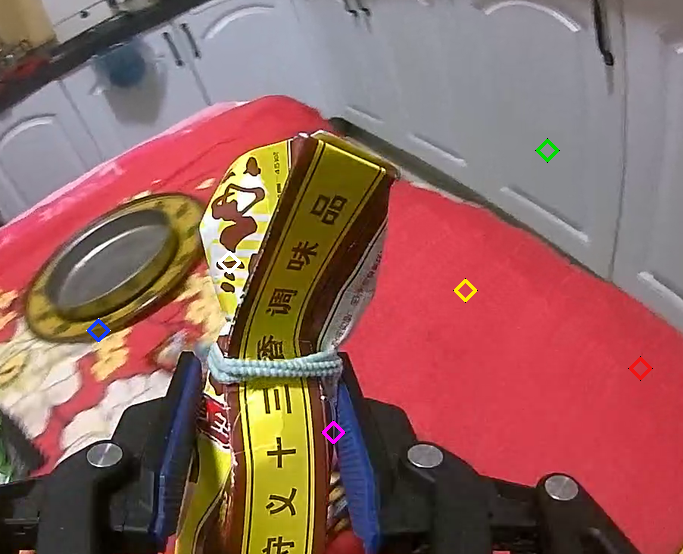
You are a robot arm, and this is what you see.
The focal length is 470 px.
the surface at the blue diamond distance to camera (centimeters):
31.4
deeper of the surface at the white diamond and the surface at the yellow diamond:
surface at the yellow diamond
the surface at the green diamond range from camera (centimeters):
80.4
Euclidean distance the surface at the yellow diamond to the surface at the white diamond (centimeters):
19.3
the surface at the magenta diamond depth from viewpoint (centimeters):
10.4
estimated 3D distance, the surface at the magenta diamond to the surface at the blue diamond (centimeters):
27.7
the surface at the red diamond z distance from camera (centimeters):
19.9
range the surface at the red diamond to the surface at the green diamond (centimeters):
71.0
